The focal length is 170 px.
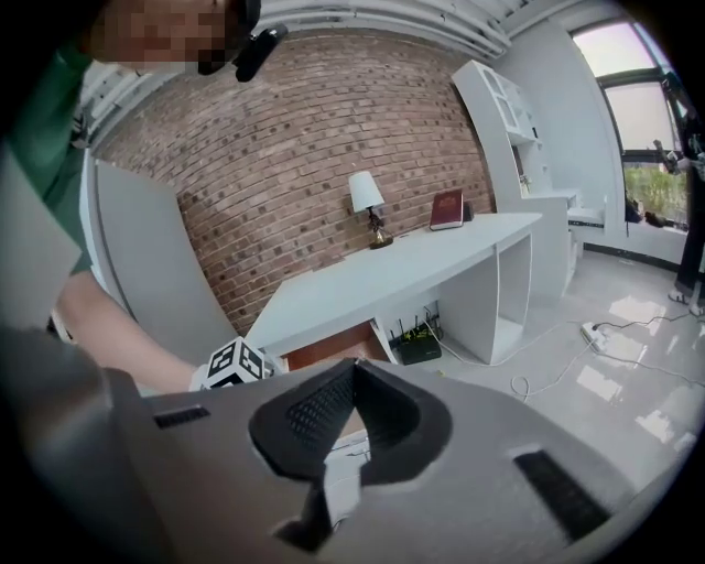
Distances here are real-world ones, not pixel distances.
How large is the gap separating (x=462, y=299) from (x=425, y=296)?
0.752 ft

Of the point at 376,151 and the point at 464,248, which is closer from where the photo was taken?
the point at 464,248

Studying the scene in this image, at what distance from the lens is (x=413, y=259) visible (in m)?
0.520

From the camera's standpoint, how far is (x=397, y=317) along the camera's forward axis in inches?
38.68

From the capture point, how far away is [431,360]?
90.3 centimetres

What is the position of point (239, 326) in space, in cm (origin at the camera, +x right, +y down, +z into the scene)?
(-71.1, 30.2, 87.8)

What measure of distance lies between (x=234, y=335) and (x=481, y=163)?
2.163 meters

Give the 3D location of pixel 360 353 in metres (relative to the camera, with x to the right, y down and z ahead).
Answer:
(0.017, 0.251, 0.523)

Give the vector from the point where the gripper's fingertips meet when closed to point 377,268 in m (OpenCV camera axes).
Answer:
(0.082, -0.085, 0.459)

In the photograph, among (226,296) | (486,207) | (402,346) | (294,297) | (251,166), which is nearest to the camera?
(294,297)

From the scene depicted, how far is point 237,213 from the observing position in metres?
0.741

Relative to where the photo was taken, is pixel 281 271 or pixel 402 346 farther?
pixel 402 346

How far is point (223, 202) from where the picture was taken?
704 millimetres

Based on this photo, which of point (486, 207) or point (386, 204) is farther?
point (486, 207)

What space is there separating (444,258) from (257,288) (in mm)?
919

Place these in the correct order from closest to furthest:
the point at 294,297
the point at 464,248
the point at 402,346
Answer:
the point at 464,248
the point at 294,297
the point at 402,346

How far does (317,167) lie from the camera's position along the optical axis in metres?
0.789

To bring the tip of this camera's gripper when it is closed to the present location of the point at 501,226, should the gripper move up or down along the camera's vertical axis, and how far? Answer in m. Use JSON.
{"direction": "up", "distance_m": 0.254}

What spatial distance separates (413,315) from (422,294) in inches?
7.14

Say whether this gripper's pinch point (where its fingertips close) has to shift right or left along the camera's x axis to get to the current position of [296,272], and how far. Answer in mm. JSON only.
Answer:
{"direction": "left", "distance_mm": 321}

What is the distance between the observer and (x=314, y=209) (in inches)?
33.14

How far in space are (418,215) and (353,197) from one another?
0.469 metres

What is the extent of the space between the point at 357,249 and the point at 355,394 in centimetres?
89.3

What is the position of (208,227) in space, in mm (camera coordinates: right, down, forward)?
(-801, -273, 712)

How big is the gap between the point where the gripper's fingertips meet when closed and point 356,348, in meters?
0.470

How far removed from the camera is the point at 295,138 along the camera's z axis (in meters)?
0.715

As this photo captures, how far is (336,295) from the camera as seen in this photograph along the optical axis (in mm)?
460
